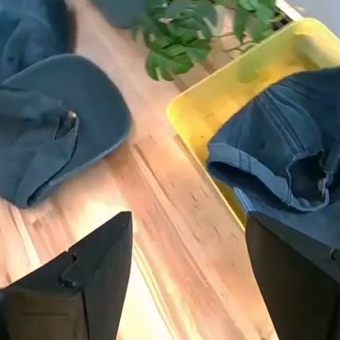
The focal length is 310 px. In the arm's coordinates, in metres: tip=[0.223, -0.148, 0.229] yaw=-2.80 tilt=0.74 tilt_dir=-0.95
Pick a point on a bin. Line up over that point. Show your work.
Bin: at (233, 100)
Spot straight below the gripper: (229, 262)
Offset right in the picture ≈ 0.019 m
Offset up in the picture ≈ 0.190 m
Picture right, in the arm's axes = (cos(yaw), sin(yaw)) = (cos(-2.80), sin(-2.80)) = (-0.942, -0.335)
Picture up, in the arm's axes = (-sin(yaw), cos(yaw)) = (0.335, -0.942)
Move = offset right × picture right + offset up × picture up = 0.019 × (-0.942, -0.335) + 0.190 × (0.335, -0.942) = (0.046, -0.185) m
New position = tip + move = (0.223, -0.148) + (0.046, -0.185) = (0.269, -0.333) m
Length of the move = √(0.046² + (-0.185)²) = 0.191 m
Lined up before moving (within 0.02 m)? 0.191 ≥ 0.02, so no
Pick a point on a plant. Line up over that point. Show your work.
Plant: at (187, 34)
Spot straight below the gripper: (229, 262)
Offset right in the picture ≈ -0.024 m
Offset up in the picture ≈ 0.232 m
Picture right, in the arm's axes = (cos(yaw), sin(yaw)) = (cos(-2.80), sin(-2.80)) = (-0.942, -0.335)
Picture up, in the arm's axes = (-sin(yaw), cos(yaw)) = (0.335, -0.942)
Move = offset right × picture right + offset up × picture up = -0.024 × (-0.942, -0.335) + 0.232 × (0.335, -0.942) = (0.100, -0.211) m
New position = tip + move = (0.223, -0.148) + (0.100, -0.211) = (0.323, -0.359) m
Length of the move = √(0.100² + (-0.211)²) = 0.233 m
Lined up before moving (within 0.02 m)? 0.233 ≥ 0.02, so no
